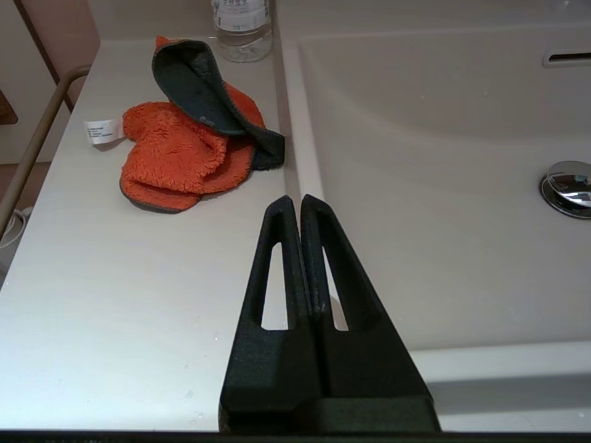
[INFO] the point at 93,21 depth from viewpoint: 0.494m.
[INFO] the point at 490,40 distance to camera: 0.429m.
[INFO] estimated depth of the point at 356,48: 0.420m.
